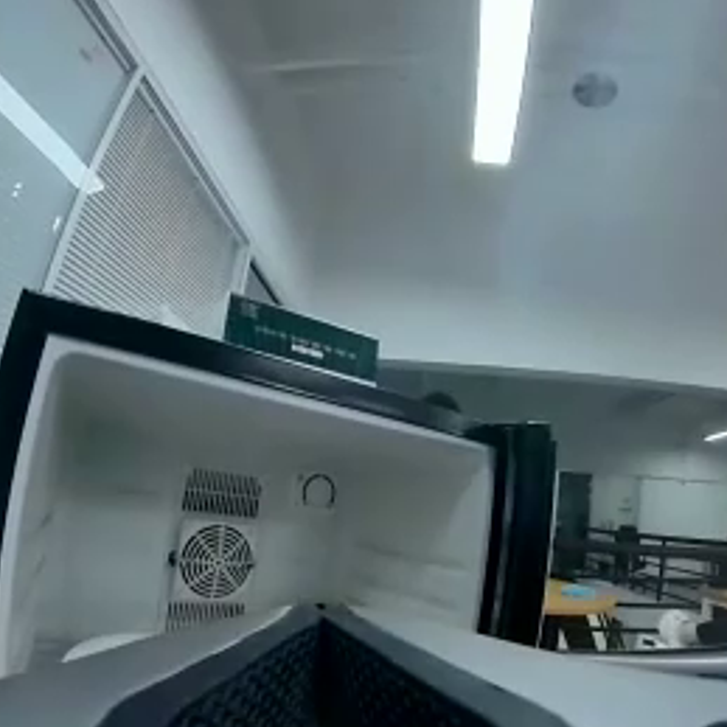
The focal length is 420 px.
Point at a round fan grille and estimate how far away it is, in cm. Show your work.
Pixel: (217, 554)
Endpoints: (181, 562), (254, 562)
Size in the image = 254 - 181 = 73 px
Physical size: about 8.0 cm
Distance from the camera = focal length * physical size / size in the image = 420 * 8.0 / 73 = 46.0 cm
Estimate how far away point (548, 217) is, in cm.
256.0
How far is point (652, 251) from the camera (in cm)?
242.4
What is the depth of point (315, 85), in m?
2.064
